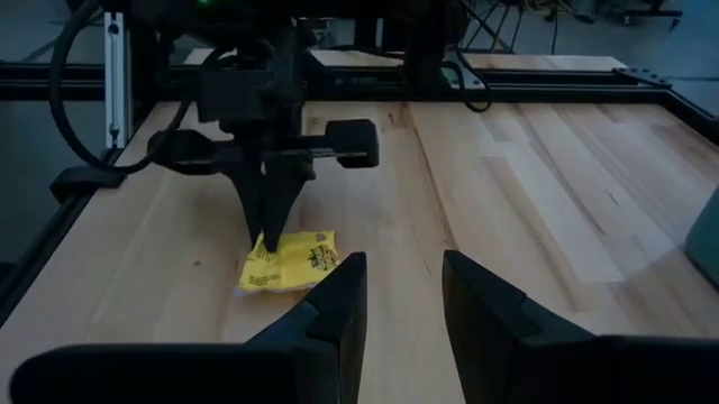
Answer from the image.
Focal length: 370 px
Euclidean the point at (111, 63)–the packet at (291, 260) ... 12.9 inches.
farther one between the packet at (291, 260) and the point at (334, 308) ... The packet at (291, 260).
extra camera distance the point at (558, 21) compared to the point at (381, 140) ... 124.9 inches.
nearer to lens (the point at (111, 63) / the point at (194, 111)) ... The point at (111, 63).
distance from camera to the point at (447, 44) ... 17.9 inches.
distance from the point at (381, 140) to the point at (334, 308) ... 14.9 inches.
